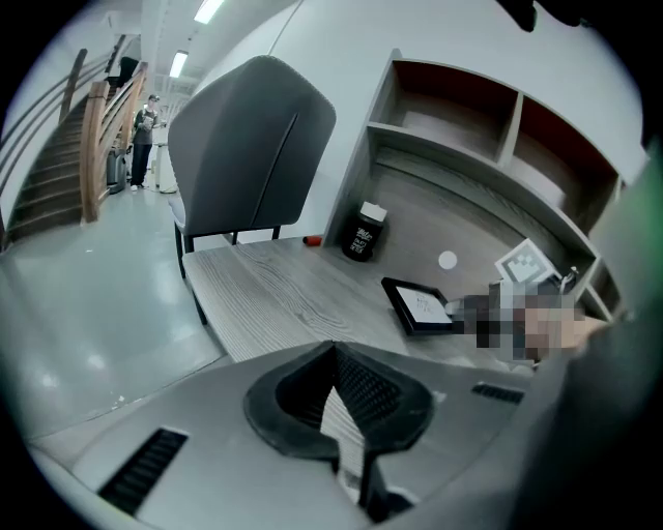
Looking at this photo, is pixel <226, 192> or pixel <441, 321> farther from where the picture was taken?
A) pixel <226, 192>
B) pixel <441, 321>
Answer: A) pixel <226, 192>
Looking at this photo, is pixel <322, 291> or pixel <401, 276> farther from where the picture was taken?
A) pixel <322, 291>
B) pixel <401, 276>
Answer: B) pixel <401, 276>
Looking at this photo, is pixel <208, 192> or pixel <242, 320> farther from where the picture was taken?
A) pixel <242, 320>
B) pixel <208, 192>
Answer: B) pixel <208, 192>
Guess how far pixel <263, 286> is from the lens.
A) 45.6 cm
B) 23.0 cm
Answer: B) 23.0 cm
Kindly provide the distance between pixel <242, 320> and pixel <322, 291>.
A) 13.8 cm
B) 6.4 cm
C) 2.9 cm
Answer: A) 13.8 cm
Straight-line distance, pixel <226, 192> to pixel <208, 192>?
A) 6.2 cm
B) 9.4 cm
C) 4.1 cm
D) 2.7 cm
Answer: C) 4.1 cm
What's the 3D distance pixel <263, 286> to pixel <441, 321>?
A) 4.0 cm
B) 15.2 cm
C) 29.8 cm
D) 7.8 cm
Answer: C) 29.8 cm
